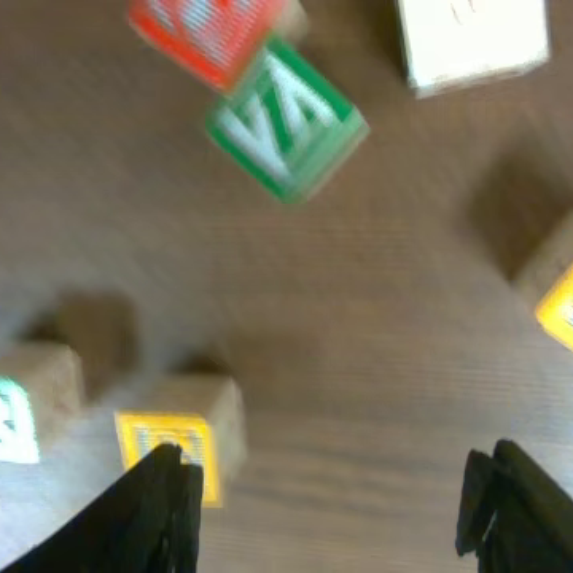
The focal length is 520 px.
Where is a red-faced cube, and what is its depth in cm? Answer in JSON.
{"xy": [209, 32], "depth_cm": 12.8}
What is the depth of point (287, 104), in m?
0.129
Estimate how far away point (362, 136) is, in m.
0.158
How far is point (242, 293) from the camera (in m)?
0.178
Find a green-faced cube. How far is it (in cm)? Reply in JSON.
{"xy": [287, 126], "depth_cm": 13.1}
